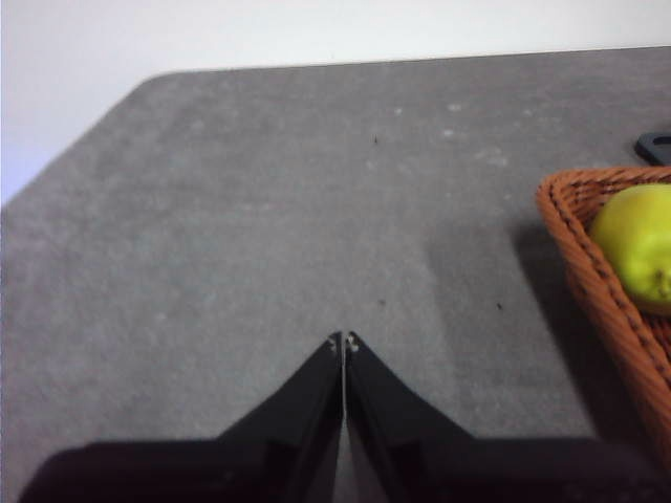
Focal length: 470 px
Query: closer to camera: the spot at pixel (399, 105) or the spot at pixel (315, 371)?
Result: the spot at pixel (315, 371)
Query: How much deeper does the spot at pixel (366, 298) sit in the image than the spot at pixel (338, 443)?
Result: about 19.3 cm
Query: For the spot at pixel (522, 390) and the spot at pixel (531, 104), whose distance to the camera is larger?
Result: the spot at pixel (531, 104)
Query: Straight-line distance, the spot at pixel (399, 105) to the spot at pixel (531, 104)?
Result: about 14.9 cm
